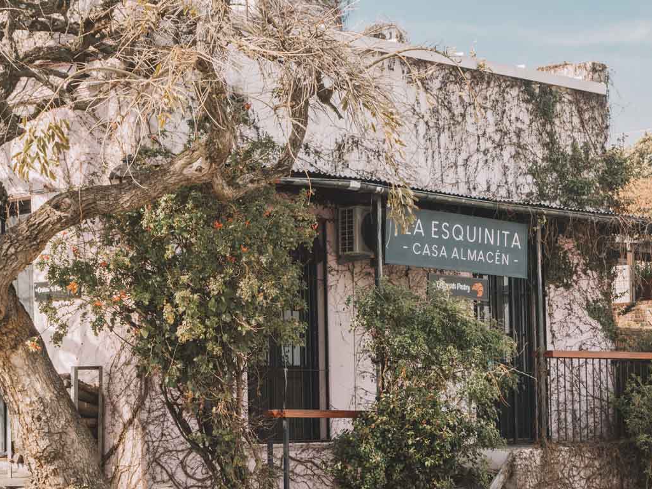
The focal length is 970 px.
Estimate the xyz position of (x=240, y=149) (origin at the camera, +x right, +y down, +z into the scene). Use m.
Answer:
(-0.73, -0.81, 8.25)

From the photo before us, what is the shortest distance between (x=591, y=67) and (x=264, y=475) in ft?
25.2

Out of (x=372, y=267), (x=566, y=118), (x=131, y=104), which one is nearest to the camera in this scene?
(x=131, y=104)

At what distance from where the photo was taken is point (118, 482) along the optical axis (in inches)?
330

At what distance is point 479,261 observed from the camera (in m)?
10.1

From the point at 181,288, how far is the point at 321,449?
235cm

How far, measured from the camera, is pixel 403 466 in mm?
8371

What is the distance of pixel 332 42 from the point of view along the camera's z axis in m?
7.51

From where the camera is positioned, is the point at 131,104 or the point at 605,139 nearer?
the point at 131,104

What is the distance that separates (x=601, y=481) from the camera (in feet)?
35.2

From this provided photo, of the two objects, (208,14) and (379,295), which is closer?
(208,14)

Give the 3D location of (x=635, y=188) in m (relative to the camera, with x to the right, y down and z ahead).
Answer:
(12.61, -2.29, 39.41)

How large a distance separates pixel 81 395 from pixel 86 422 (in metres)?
0.32

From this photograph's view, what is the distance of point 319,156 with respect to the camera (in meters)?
10.5

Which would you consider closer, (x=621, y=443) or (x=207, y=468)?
(x=207, y=468)

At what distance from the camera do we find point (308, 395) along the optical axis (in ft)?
32.4

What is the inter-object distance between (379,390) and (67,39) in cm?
445

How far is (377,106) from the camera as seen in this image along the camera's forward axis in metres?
7.48

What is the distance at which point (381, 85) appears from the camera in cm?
815

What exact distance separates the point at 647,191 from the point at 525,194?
1176 inches

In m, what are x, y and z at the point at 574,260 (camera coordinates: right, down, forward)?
(3.09, 0.19, 12.02)

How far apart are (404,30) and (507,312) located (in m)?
3.79

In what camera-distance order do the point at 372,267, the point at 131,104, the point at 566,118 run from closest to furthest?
the point at 131,104 → the point at 372,267 → the point at 566,118
